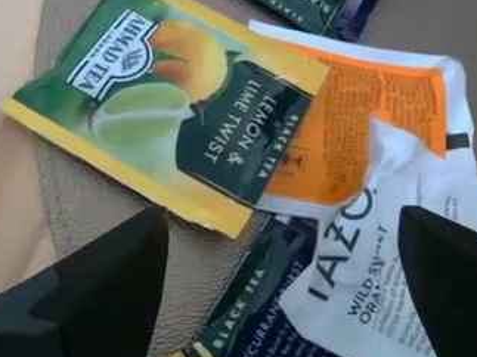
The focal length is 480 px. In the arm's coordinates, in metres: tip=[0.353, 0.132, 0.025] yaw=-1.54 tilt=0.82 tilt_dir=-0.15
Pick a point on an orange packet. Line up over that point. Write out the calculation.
Orange packet: at (353, 99)
Spot straight below the gripper: (258, 261)
Gap right in the image: about 0.033 m
Gap up in the image: about 0.055 m
Image right, in the arm's axes = (cos(yaw), sin(yaw)) = (cos(-1.54), sin(-1.54)) = (0.031, -1.000)
Image up, in the arm's axes = (-sin(yaw), cos(yaw)) = (1.000, 0.031)
Move = gap right * image right + gap up * image up = 0.033 * (0.031, -1.000) + 0.055 * (1.000, 0.031) = (0.056, -0.031) m
Target = tip + move = (0.353, 0.132) + (0.056, -0.031) = (0.409, 0.101) m
Length of the move = sqrt(0.056^2 + (-0.031)^2) = 0.064 m
Lined up to begin with (within 0.02 m)? 0.064 >= 0.02, so no
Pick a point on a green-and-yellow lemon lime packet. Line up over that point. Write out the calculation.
Green-and-yellow lemon lime packet: at (169, 99)
Spot straight below the gripper: (258, 261)
Gap right in the image: about -0.030 m
Gap up in the image: about 0.046 m
Image right, in the arm's axes = (cos(yaw), sin(yaw)) = (cos(-1.54), sin(-1.54)) = (0.031, -1.000)
Image up, in the arm's axes = (-sin(yaw), cos(yaw)) = (1.000, 0.031)
Move = gap right * image right + gap up * image up = -0.030 * (0.031, -1.000) + 0.046 * (1.000, 0.031) = (0.045, 0.031) m
Target = tip + move = (0.353, 0.132) + (0.045, 0.031) = (0.398, 0.163) m
Length of the move = sqrt(0.045^2 + 0.031^2) = 0.055 m
Lined up to begin with (within 0.02 m)? 0.055 >= 0.02, so no
